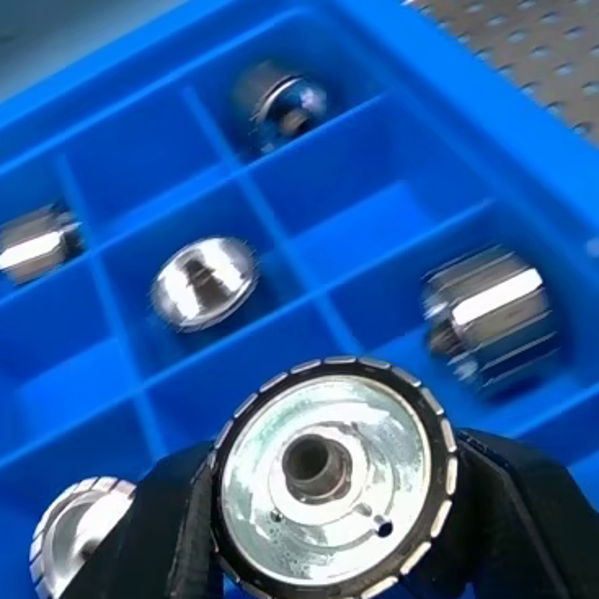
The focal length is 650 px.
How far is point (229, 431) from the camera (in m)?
0.104
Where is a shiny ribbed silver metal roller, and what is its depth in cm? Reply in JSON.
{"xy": [341, 518], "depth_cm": 9.1}
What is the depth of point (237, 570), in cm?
9.3
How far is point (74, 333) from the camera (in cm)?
20.2
